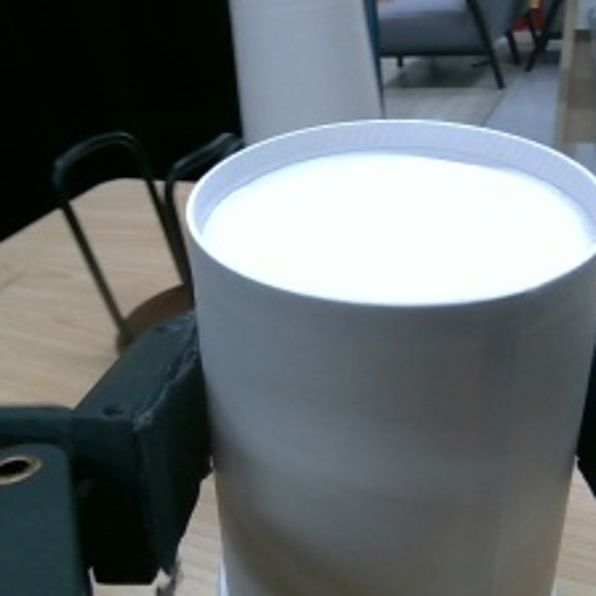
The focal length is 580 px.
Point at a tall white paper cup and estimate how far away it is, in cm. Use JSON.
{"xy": [376, 419], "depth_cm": 6.1}
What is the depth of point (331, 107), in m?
0.241
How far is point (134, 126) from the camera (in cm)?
147.1
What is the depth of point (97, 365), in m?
0.373
